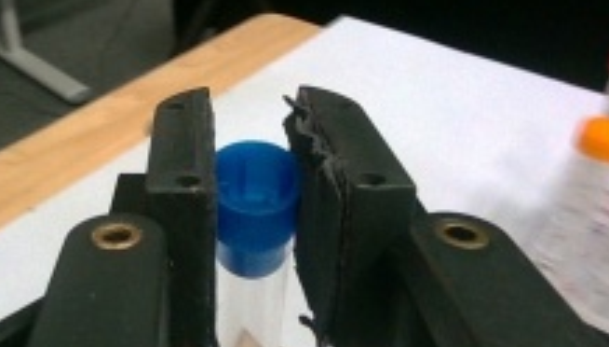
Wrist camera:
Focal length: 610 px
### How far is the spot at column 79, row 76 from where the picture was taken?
It's 166.9 cm away.

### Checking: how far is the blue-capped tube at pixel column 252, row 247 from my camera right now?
I'd say 9.0 cm.

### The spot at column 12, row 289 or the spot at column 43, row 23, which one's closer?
Looks like the spot at column 12, row 289.

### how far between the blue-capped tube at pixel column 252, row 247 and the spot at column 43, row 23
Roughly 209.8 cm in a straight line.

